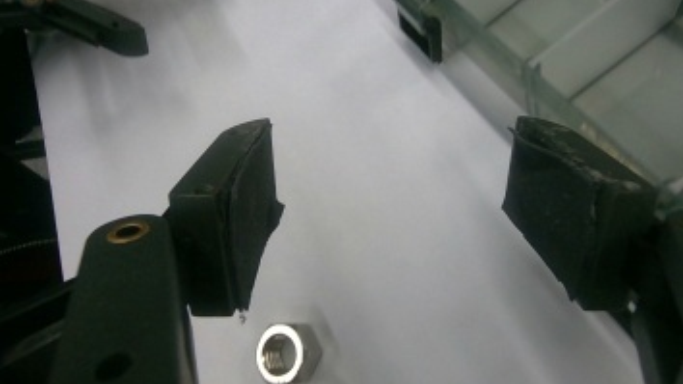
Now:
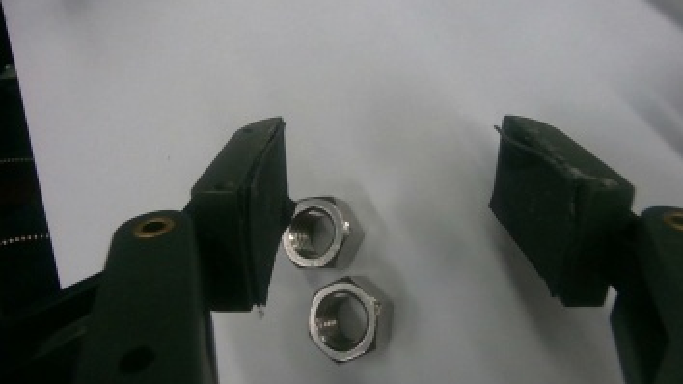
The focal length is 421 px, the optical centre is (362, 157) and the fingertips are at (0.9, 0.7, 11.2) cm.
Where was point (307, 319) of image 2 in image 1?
out of view
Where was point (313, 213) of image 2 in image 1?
[280, 337]
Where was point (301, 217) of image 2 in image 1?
[271, 339]
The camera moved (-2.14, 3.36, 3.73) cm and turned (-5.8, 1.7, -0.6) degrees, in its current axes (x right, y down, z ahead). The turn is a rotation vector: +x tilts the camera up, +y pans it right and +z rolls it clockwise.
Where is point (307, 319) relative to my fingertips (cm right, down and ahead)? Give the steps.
Match in image 1: out of view, so can't triangulate
Depth ~ 12.5 cm
Right of the camera = (x - centre x) * depth / focal length = (307 - 362) * 12.5 / 421 = -1.6 cm
Down from the camera = (y - centre y) * depth / focal length = (319 - 157) * 12.5 / 421 = 4.8 cm
From the fingertips = (right, down, depth) - fingertips = (-1.6, 4.8, 12.5) - (0.9, 0.7, 11.2) = (-2.5, 4.1, 1.3) cm
If I closed now, would that point be between the fingertips? no
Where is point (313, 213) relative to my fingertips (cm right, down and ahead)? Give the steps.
Match in image 1: (280, 337)
Lens distortion: small
Corrected for the turn = (280, 337) rotated by (5.8, -1.7, 0.6) degrees = (269, 289)
Parallax in y = 289 - 213 = 76 px
Pixels from centre = 289 - 157 = 132 px
Depth = (focal length * move down - pixels from centre * move ahead) / parallax = (421 * 3.36 - 132 * 3.73) / 76 = (1414.56 - 492.36) / 76 = 922.2 / 76 = 12.1 cm
Right of the camera = (x - centre x) * depth / focal length = (313 - 362) * 12.1 / 421 = -1.4 cm
Down from the camera = (y - centre y) * depth / focal length = (213 - 157) * 12.1 / 421 = 1.6 cm
From the fingertips = (right, down, depth) - fingertips = (-1.4, 1.6, 12.1) - (0.9, 0.7, 11.2) = (-2.3, 0.9, 0.9) cm
If I closed now, would that point be between the fingertips? maybe
